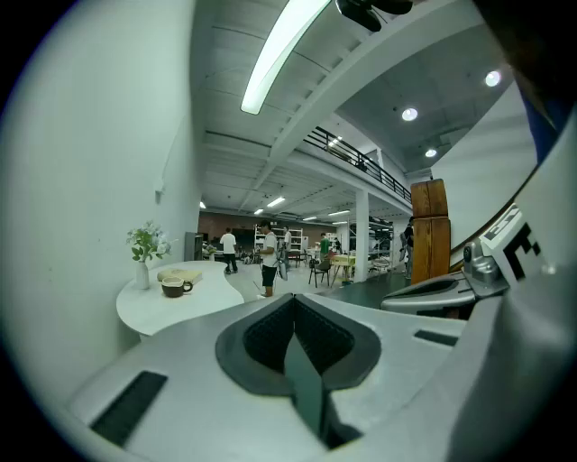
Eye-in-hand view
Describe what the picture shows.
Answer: A fisheye view of a large indoor workspace with a white curved table holding a vase of flowers and a mug, people standing further back, and a railed upper level.
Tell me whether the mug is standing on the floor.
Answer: No, it's on a table.
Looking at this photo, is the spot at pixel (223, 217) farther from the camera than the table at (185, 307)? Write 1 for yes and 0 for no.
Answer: 1
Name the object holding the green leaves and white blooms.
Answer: A white vase
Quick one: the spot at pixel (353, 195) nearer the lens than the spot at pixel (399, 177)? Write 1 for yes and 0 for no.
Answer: 1
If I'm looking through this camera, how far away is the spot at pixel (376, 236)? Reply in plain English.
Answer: The z-distance from the camera to the spot at pixel (376, 236) is 360 centimeters.
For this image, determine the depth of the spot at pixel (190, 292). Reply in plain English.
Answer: The picture puts the spot at pixel (190, 292) at a depth of 52 centimeters.
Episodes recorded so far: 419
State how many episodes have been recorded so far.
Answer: 419 episodes
